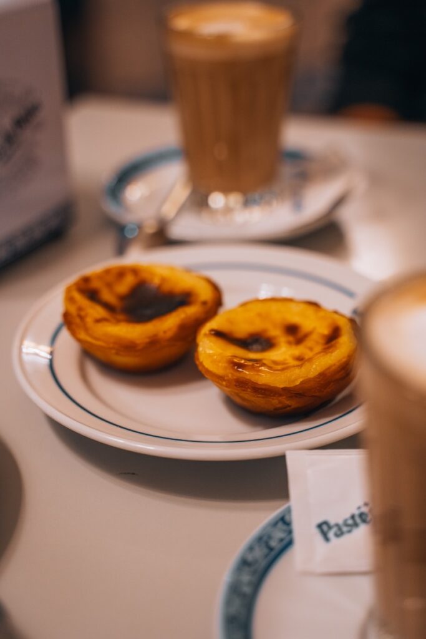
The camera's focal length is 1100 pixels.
### How far should the jaws open to grab the golden pastry crust located at (278, 354)? Report lengths in centimeters.
7.2 cm.

### Estimate the actual length of the white ceramic plate located at (182, 387). Report lengths in centimeters.
15.8 cm.

### How far are the plate rim located at (181, 447) and the golden pastry crust located at (278, 354) from each other? Report lengths in centimeters.
7.1 cm.

### How far does the white ceramic plate located at (182, 387) lie from the point of view of this shot? Report lengths in centimeters.
53.3 cm.

### Give me a length estimate for the plate rim located at (181, 447). Report lengths in centimeters.
15.0 cm.

